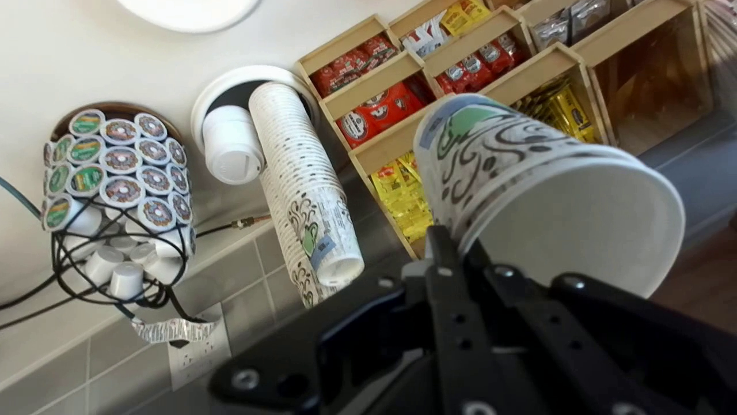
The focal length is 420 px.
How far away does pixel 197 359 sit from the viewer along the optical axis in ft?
2.461

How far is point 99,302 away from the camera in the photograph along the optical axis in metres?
0.580

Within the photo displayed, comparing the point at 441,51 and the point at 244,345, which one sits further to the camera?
the point at 244,345

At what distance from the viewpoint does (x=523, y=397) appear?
0.271ft

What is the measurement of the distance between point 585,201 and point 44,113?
29.57 inches

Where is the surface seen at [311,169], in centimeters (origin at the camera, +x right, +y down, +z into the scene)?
(-8.2, -5.5, 58.1)

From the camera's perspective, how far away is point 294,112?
675 mm

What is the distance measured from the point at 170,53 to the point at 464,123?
0.609m

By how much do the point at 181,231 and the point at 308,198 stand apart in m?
0.189

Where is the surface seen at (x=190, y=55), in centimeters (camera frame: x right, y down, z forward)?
(-28.1, -23.9, 65.8)

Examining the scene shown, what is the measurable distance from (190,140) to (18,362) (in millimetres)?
623

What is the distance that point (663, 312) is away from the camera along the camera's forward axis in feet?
0.351

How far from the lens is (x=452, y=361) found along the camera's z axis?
83 mm

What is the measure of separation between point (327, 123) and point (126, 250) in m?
0.384

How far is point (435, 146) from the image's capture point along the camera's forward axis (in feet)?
0.638

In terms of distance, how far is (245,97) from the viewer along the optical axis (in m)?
0.718

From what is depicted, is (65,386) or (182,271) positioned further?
(65,386)

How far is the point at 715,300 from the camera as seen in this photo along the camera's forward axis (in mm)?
261

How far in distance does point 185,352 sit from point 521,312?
79.7 cm

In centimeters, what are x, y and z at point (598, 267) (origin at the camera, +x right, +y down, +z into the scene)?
(9.8, 2.5, 18.3)

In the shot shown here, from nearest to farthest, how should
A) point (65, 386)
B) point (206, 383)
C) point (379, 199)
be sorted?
point (379, 199)
point (206, 383)
point (65, 386)

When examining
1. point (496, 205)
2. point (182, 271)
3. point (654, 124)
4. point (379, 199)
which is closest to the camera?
point (496, 205)

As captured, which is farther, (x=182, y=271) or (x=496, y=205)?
(x=182, y=271)
